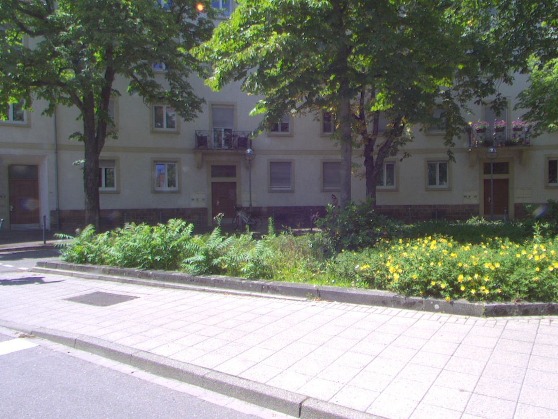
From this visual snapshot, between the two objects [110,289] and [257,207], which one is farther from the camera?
[257,207]

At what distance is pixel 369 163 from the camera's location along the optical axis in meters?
20.5

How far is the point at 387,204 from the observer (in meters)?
24.0

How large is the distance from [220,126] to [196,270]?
17.1 m

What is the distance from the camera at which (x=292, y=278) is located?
6979 mm

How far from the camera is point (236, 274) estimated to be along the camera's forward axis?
748 cm

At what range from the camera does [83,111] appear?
18090 millimetres

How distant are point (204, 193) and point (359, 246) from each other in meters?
17.0

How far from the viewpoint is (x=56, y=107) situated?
59.1 feet

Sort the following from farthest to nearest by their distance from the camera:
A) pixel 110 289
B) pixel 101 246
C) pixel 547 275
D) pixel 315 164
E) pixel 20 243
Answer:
pixel 315 164
pixel 20 243
pixel 101 246
pixel 110 289
pixel 547 275

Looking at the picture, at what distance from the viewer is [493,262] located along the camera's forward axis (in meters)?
4.99

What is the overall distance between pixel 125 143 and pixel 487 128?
1905 cm

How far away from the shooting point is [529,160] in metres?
22.4

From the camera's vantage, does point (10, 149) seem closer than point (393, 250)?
No

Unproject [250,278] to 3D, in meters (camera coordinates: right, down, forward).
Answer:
(-0.46, 1.10, 7.05)

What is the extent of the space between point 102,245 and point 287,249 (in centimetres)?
419

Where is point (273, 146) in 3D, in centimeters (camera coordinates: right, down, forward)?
(-25, -338, 2395)

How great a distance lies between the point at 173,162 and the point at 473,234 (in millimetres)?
17754

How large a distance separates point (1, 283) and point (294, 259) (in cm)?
608

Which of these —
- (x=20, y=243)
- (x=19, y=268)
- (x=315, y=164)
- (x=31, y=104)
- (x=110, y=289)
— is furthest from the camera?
(x=315, y=164)

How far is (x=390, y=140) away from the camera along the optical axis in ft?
63.2

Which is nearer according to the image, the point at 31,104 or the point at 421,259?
the point at 421,259

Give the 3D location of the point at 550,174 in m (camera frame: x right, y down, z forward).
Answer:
(17.39, -2.17, 26.01)
